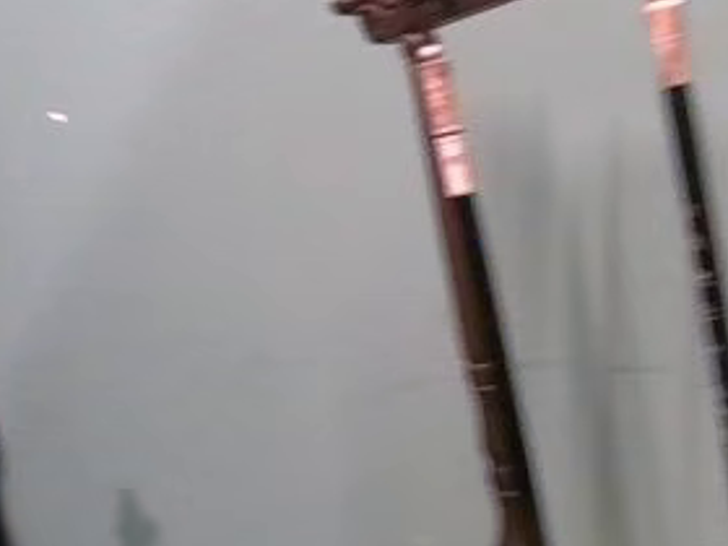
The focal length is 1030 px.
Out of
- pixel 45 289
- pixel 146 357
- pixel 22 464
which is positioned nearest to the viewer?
pixel 146 357

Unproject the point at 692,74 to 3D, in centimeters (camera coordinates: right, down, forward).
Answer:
(13.5, -8.1, 40.9)

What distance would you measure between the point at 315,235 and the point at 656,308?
22.4 cm

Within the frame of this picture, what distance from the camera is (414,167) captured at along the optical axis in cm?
53.6

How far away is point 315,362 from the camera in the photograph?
0.632 m

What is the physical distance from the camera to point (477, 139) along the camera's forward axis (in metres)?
0.504

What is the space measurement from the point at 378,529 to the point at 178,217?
24.7 centimetres

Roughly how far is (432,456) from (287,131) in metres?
0.205

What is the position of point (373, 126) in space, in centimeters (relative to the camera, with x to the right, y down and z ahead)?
(0.6, -7.9, 55.0)

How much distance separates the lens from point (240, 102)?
62.4 cm

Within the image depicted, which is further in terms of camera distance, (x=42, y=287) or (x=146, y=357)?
(x=42, y=287)

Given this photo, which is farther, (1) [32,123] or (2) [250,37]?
(1) [32,123]

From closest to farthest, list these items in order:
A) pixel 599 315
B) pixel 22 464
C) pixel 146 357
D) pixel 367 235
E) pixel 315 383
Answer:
pixel 599 315 < pixel 367 235 < pixel 315 383 < pixel 146 357 < pixel 22 464

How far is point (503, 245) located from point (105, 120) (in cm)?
34.9

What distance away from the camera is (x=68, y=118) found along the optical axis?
2.516 ft

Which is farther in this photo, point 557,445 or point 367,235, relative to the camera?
point 367,235

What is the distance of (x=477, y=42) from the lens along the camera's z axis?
0.489 m

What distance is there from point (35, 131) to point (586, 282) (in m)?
0.501

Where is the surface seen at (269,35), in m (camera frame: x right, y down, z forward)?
(-0.054, -0.136, 0.593)

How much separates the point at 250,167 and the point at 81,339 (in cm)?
28.3

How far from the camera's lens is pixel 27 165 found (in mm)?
830

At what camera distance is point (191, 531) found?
31.14 inches

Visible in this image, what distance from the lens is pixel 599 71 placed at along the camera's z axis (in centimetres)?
44.1
